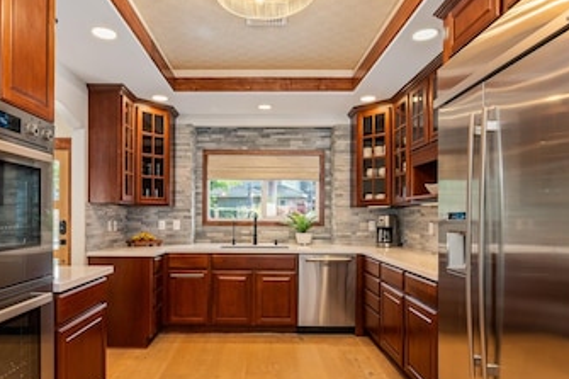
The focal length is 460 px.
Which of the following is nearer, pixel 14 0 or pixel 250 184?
pixel 14 0

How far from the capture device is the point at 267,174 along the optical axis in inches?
212

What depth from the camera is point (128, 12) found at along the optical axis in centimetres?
294

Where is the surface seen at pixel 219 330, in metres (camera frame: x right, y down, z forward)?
(-0.66, 1.43, 4.49)

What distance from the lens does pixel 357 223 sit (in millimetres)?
5289

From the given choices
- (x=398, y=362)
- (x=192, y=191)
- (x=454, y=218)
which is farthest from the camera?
(x=192, y=191)

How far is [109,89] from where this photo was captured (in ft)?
13.9

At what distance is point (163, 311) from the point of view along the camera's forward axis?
14.4 ft

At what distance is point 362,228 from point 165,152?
2.37m

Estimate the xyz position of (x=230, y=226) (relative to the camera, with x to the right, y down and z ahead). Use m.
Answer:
(-0.66, 0.46, 5.38)

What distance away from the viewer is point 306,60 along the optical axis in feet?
13.5

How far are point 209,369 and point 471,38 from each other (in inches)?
110

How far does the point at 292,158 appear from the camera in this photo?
5.44m

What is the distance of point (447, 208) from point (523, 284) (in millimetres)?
655

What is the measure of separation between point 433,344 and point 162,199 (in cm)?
319

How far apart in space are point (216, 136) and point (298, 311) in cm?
228

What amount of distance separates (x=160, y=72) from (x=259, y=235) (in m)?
2.27

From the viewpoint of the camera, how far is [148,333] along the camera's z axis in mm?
3923

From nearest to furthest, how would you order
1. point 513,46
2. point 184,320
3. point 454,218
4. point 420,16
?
point 513,46 < point 454,218 < point 420,16 < point 184,320

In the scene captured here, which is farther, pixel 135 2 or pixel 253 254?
pixel 253 254

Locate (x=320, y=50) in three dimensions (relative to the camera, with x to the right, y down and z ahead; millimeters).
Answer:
(281, -1136, 3881)

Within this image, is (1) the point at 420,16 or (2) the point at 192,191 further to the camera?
(2) the point at 192,191

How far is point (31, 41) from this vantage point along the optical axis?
6.61 feet
